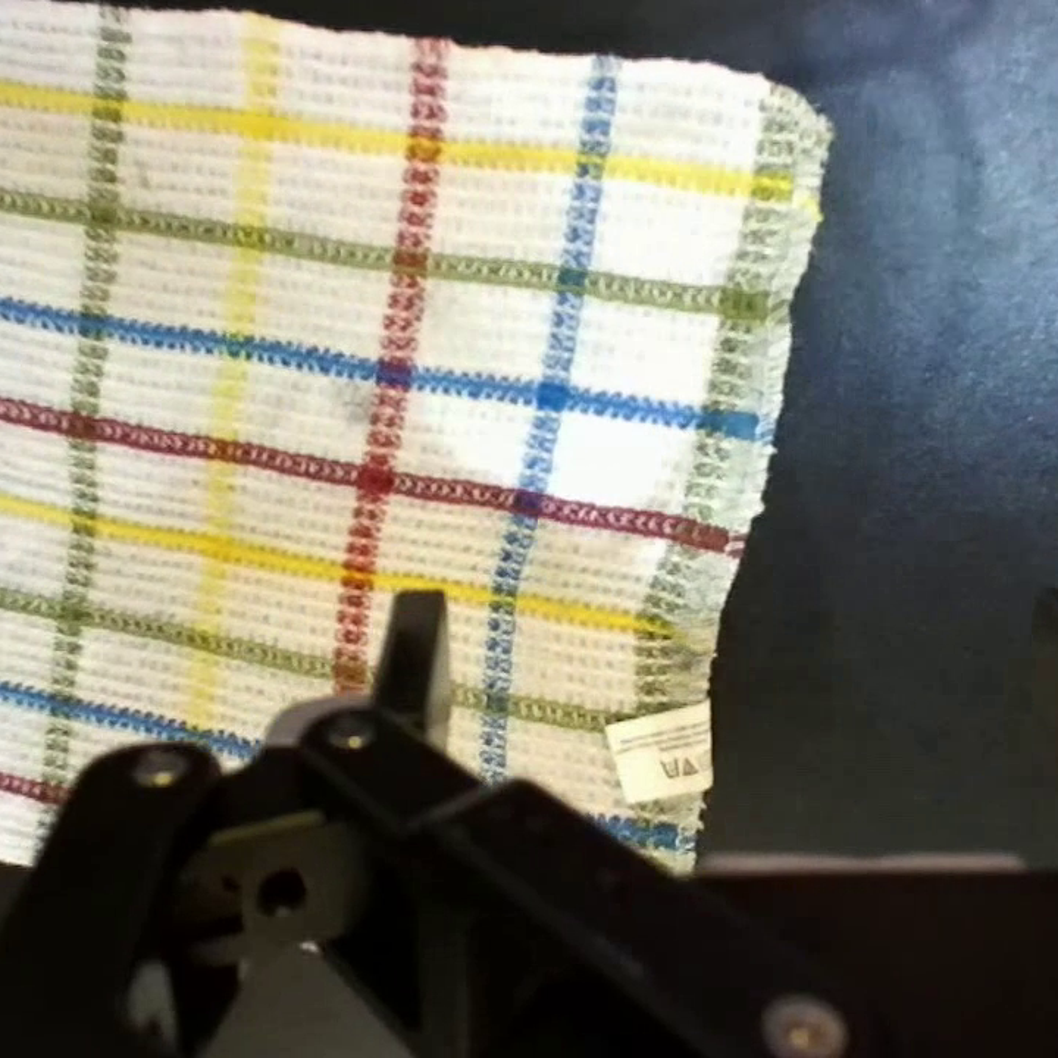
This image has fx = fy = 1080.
To slide the towel at pixel column 187, row 381 to the horizontal centre of the photo, which way should it move, right or left?
[A] right [B] left
A
Which side should I shove the towel at pixel column 187, row 381 from, right or left, so it slides out of the frame across the closer side edge?
[A] left [B] right
B
